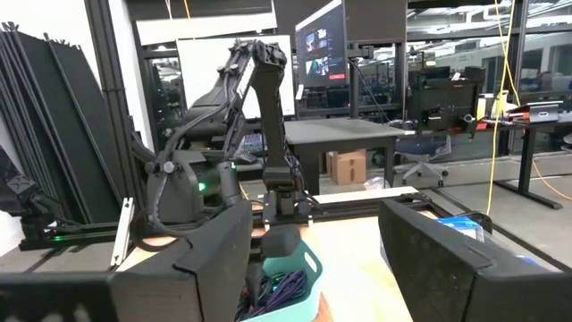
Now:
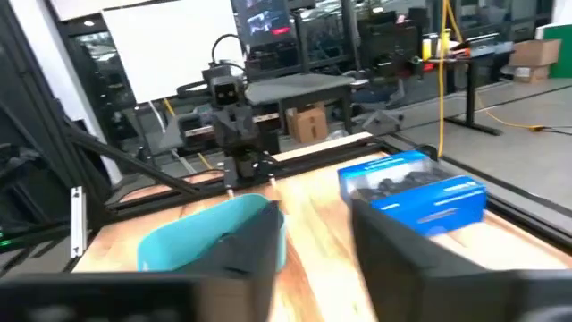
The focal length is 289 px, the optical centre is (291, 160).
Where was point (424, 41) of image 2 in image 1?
[479, 100]
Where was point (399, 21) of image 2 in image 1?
[454, 78]
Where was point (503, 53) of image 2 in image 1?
[567, 122]
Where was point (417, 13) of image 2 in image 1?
[475, 73]
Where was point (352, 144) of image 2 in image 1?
[396, 198]
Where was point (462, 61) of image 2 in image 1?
[519, 125]
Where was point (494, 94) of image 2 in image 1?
[554, 163]
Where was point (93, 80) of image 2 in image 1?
[155, 97]
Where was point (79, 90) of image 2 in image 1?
[142, 105]
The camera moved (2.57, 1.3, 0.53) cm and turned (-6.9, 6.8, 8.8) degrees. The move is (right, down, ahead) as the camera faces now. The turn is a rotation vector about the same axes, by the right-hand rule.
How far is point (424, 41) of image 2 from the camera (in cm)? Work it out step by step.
Same point in image 1: (479, 100)
Lens distortion: small
Without the rotation = (479, 100) rotated by (6.9, -6.8, -8.8) degrees = (426, 43)
Disparity in x = 426 - 424 = 2 px, too small to triangulate
Estimated depth: about 236.9 cm
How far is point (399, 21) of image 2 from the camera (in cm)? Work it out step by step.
Same point in image 1: (454, 78)
Lens distortion: small
Without the rotation = (454, 78) rotated by (6.9, -6.8, -8.8) degrees = (401, 23)
Disparity in x = 401 - 399 = 2 px, too small to triangulate
Estimated depth: about 214.5 cm
